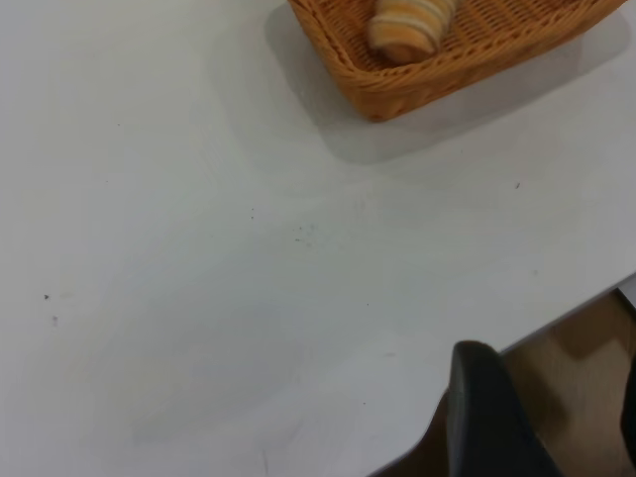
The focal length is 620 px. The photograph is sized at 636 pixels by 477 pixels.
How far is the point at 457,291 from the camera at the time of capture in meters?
0.457

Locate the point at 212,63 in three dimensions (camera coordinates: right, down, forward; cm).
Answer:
(-9.8, -16.3, 58.0)

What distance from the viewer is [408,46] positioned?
0.514 meters

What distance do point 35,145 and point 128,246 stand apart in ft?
0.457

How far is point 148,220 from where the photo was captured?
50.1 cm

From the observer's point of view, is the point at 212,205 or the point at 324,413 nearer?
the point at 324,413

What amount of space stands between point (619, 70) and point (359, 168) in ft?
0.814

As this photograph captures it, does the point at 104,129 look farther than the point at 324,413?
Yes

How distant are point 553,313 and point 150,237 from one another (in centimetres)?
31.1

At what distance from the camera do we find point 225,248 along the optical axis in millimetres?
485

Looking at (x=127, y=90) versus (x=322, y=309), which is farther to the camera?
(x=127, y=90)

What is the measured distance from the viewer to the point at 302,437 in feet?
1.360

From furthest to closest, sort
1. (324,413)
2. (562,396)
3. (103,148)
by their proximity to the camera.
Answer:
(562,396), (103,148), (324,413)

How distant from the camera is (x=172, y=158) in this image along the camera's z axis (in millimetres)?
529

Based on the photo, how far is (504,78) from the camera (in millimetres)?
549

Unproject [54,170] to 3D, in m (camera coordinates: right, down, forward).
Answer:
(-0.223, -0.058, 0.530)

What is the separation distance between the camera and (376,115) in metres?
0.517

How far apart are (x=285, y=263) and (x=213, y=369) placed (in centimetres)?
9.6

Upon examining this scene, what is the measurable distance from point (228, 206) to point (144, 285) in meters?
0.090

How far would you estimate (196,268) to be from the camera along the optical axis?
0.478 meters

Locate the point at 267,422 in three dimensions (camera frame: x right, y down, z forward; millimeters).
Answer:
(-35, 125, 420)

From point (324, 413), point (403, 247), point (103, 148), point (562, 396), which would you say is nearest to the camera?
point (324, 413)

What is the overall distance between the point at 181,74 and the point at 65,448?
33.3 cm
